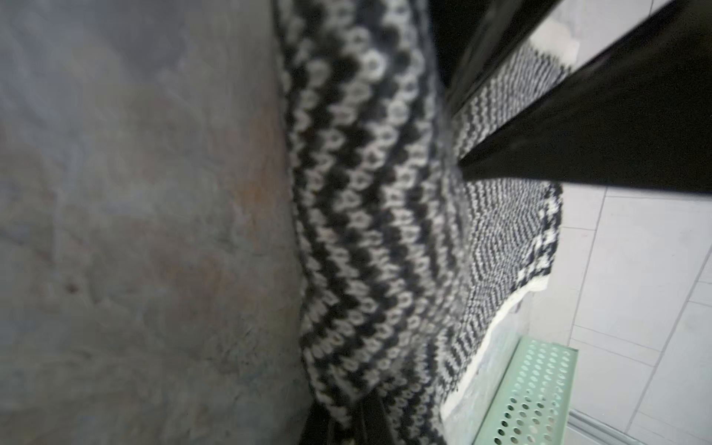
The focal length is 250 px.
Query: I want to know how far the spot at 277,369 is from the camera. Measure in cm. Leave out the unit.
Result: 8
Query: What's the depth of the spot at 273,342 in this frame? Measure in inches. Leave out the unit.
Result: 3
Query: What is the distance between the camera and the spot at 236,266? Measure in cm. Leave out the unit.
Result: 7
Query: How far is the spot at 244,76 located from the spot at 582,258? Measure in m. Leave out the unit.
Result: 0.62
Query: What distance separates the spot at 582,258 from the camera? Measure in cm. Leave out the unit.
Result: 47
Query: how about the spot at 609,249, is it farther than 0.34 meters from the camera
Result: Yes
